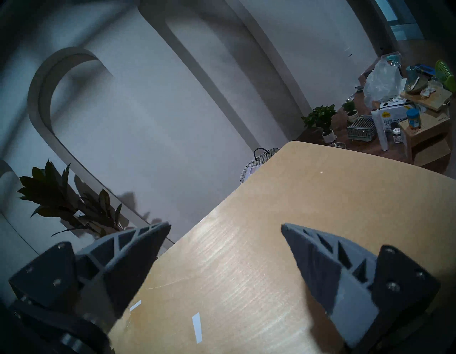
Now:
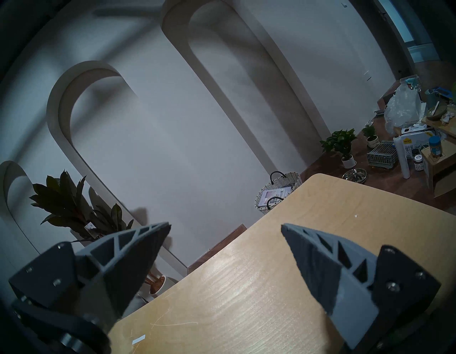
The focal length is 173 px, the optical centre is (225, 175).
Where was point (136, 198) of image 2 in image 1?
[123, 183]
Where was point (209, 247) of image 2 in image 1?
hidden
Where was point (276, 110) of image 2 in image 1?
[258, 88]
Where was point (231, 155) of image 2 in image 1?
[214, 134]
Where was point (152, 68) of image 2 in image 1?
[130, 49]
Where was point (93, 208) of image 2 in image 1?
[80, 195]
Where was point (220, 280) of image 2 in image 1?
[206, 239]
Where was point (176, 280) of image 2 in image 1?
hidden
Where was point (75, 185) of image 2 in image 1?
[61, 174]
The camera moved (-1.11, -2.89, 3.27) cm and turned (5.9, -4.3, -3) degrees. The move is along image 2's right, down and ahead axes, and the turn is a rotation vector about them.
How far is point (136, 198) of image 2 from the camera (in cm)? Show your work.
In image 1: (123, 183)
Lens distortion: small
With the camera's turn undone = (123, 183) rotated by (-5.9, 4.3, 3) degrees = (138, 195)
Parallax in y = 195 - 198 = -3 px, too small to triangulate
Estimated depth ~ 163.1 cm
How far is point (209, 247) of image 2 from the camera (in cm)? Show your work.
In image 1: hidden, so can't triangulate
Estimated depth ~ 184.4 cm
